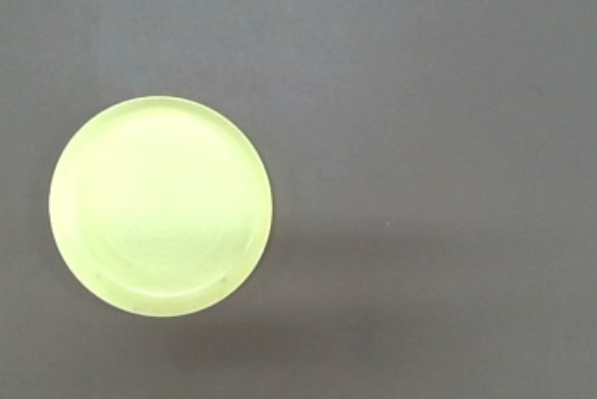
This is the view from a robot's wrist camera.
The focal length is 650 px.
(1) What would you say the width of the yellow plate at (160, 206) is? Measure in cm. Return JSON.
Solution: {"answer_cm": 18.9}
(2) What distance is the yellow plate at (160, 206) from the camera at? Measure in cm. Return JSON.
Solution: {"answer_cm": 55.8}
